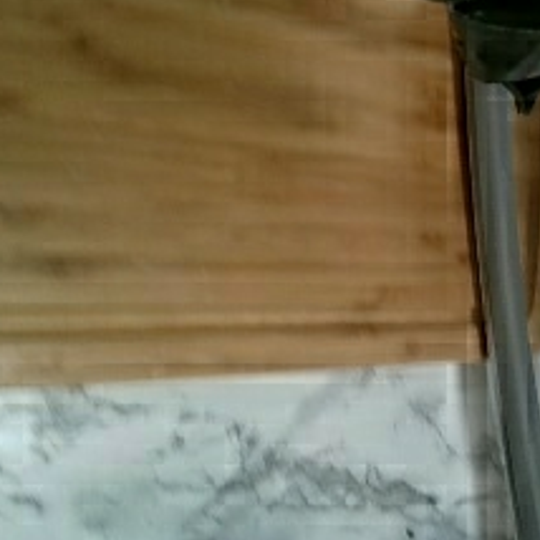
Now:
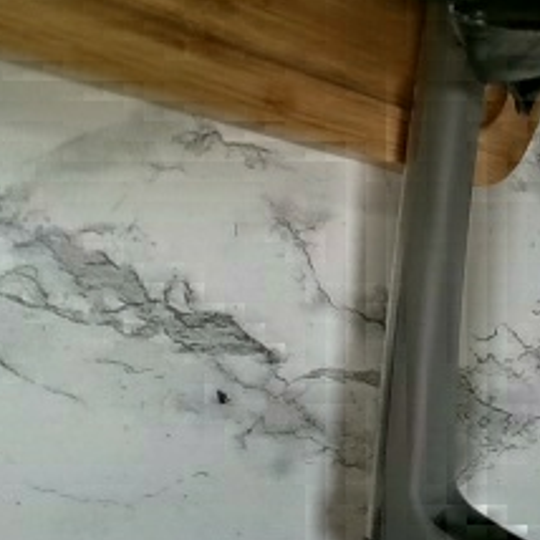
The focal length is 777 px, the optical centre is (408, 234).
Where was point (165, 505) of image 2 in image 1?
out of view
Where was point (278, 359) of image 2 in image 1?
[435, 500]
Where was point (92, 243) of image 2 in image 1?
[323, 460]
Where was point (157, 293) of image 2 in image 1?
[362, 479]
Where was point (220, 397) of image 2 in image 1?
[409, 534]
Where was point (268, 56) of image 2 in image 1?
[401, 325]
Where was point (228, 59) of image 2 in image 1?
[381, 335]
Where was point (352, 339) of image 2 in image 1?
[474, 474]
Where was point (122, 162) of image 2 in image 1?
[328, 407]
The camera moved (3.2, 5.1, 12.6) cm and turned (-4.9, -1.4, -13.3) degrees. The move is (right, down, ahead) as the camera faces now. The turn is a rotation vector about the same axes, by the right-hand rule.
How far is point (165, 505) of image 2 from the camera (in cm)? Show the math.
In image 1: out of view, so can't triangulate
Depth by eye: about 19.8 cm
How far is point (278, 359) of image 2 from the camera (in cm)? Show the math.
In image 1: (435, 500)
Lens distortion: small
Corrected for the turn = (435, 500) rotated by (4.9, 1.4, 13.3) degrees = (400, 430)
Parallax in x = 400 - 278 = 122 px
Pixels from centre = 400 - 408 = -8 px
Depth = (focal length * move right - pixels from centre * move ahead) / parallax = (777 * 3.2 - (-8) * 12.6) / 122 = (2486.4 - (-100.8)) / 122 = 2587.2 / 122 = 21.2 cm
